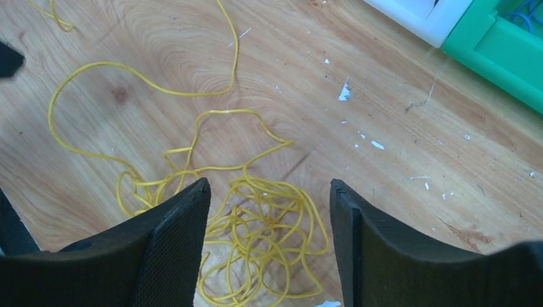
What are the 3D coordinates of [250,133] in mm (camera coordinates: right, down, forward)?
(-14, -14, 228)

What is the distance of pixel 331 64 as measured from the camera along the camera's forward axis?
22.8 cm

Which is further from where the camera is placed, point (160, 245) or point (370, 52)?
point (370, 52)

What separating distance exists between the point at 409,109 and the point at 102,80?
0.236 meters

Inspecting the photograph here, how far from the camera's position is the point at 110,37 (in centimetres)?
27.8

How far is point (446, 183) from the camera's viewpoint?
7.56 inches

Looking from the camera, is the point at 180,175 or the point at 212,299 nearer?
the point at 212,299

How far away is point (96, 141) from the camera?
0.829 feet

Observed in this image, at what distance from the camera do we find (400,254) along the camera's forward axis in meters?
0.065

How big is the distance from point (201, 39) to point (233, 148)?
0.317ft

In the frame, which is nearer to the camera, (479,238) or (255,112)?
(479,238)

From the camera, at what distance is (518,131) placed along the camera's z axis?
19.1cm

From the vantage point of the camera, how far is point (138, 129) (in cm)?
24.8

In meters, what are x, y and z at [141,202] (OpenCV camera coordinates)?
(-0.090, 0.034, 0.231)

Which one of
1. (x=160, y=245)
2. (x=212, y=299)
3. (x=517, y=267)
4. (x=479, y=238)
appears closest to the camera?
(x=517, y=267)

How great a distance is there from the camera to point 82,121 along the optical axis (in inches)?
10.25

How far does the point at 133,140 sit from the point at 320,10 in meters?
0.171

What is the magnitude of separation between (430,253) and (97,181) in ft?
0.781

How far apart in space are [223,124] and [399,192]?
0.415 feet

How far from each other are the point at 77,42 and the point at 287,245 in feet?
0.812

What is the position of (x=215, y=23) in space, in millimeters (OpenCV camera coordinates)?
(-44, -104, 259)

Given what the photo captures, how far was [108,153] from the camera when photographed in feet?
0.812

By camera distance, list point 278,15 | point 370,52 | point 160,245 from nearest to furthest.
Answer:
point 160,245
point 370,52
point 278,15
